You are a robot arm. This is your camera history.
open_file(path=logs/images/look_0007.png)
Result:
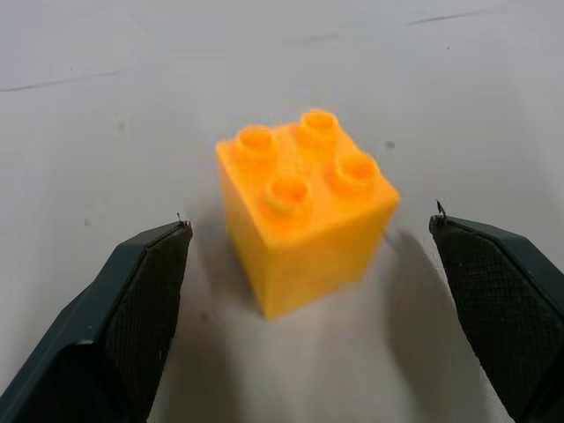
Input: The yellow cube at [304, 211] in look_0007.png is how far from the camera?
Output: roughly 7.3 cm
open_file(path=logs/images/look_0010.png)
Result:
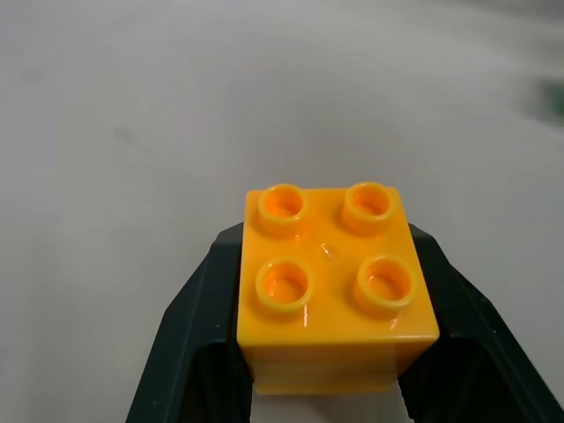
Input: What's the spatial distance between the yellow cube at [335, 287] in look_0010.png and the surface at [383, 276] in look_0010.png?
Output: roughly 0.9 cm
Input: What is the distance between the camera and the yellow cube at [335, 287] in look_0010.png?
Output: roughly 6.3 cm
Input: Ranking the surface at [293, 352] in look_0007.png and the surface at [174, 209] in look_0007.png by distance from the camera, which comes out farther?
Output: the surface at [174, 209] in look_0007.png
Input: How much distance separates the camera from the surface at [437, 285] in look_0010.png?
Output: roughly 6.6 cm
